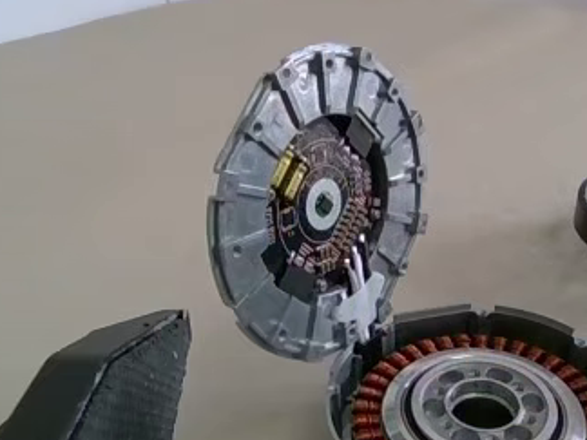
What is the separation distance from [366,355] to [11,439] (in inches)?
6.61

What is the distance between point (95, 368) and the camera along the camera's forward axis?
0.076 meters

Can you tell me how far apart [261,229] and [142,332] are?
0.325 ft

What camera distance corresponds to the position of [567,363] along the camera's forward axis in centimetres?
22.1

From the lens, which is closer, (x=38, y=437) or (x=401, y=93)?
(x=38, y=437)

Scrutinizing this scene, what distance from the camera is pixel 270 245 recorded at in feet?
0.634

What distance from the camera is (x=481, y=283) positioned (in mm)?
299

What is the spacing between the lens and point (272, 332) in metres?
0.191

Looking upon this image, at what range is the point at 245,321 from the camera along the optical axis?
0.599ft

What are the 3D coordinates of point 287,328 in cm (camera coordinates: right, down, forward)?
(-0.1, 3.0, 19.6)

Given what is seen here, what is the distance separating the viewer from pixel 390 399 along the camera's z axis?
0.206 meters

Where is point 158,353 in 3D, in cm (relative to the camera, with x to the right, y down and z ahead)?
(-1.7, 1.7, 9.1)

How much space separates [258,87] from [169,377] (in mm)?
101

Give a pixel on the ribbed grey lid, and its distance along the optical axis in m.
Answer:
(319, 203), 0.209 m

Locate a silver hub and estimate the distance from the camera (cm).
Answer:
(479, 413), 20.7 cm

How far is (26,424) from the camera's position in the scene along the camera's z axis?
69 millimetres

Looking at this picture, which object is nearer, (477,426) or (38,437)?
(38,437)

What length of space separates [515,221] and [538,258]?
3.2cm
